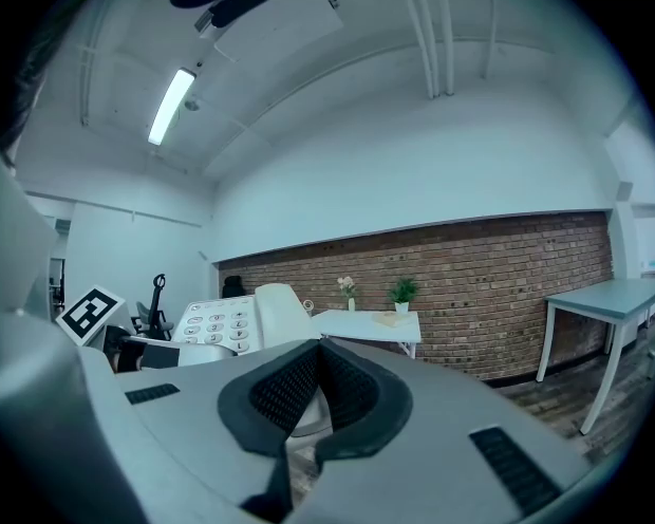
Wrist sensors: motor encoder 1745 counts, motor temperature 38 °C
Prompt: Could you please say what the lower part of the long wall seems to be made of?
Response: It seems to be made of brick.

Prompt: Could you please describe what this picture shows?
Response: A wide-angle view from a gripper shows a room with white upper walls, a brick lower wall, tables with plants on one of them, a black-and-white square marker and a white panel with rows of oval shapes.

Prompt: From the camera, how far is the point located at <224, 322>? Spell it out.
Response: Sixteen centimetres.

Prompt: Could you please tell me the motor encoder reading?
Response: The motor encoder reads 1745 counts.

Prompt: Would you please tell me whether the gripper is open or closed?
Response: The gripper looks closed, or very nearly so, with its dark fingers meeting at the tips.

